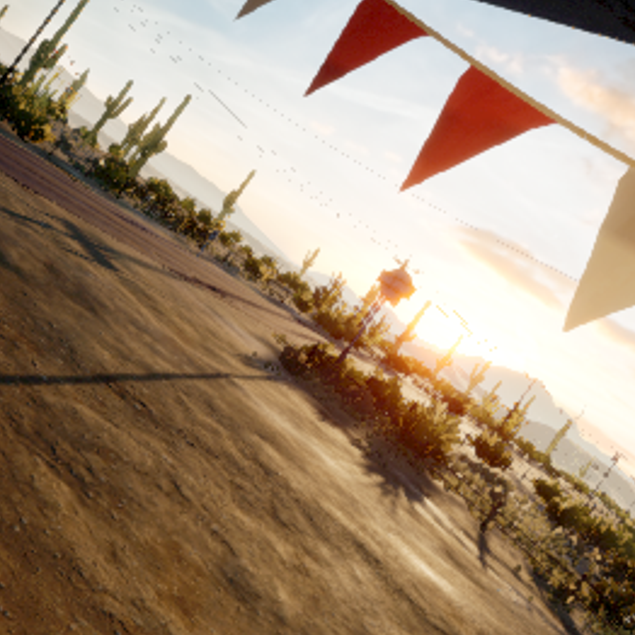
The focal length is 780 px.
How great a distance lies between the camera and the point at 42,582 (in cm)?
600

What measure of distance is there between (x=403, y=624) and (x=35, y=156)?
918 inches

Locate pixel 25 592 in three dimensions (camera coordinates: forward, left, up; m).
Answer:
(5.75, 2.13, -1.95)

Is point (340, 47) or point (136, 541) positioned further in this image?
point (136, 541)

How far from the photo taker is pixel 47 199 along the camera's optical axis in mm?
20762

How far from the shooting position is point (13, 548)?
6058 millimetres

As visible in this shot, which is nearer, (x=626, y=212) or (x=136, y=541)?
(x=626, y=212)

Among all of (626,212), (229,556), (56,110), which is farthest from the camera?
(56,110)

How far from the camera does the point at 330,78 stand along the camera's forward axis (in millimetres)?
2270

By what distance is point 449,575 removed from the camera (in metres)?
16.0

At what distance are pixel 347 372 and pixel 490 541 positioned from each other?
25.0 feet

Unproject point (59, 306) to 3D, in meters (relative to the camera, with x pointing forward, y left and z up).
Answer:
(12.56, 4.30, 0.17)

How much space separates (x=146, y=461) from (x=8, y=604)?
13.4 feet

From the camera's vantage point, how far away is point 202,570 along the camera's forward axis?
831 centimetres

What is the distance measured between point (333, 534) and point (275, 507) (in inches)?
49.9

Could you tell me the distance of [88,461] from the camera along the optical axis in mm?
8363

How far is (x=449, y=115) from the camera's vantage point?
6.77 feet

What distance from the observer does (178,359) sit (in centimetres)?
1524

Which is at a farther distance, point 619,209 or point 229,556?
point 229,556

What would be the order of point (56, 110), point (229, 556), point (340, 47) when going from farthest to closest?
point (56, 110), point (229, 556), point (340, 47)

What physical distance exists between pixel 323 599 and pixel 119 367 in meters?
4.32

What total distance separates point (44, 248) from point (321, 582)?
27.0 feet

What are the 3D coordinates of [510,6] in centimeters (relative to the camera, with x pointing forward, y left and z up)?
(240, -57, 95)
